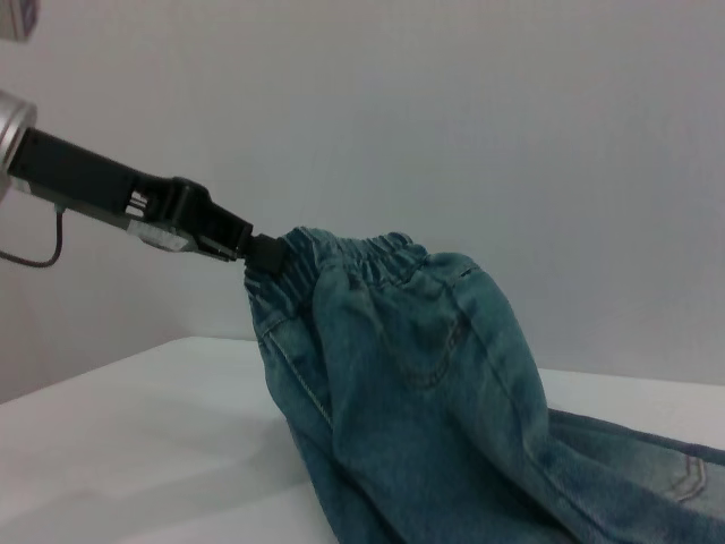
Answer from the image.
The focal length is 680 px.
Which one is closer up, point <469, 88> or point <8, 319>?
Point <469, 88>
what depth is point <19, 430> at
530 mm
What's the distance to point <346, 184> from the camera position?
550 mm
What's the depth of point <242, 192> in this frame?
616 mm
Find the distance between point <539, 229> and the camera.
470 mm
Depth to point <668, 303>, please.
437 mm
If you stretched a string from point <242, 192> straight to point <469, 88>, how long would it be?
242 mm
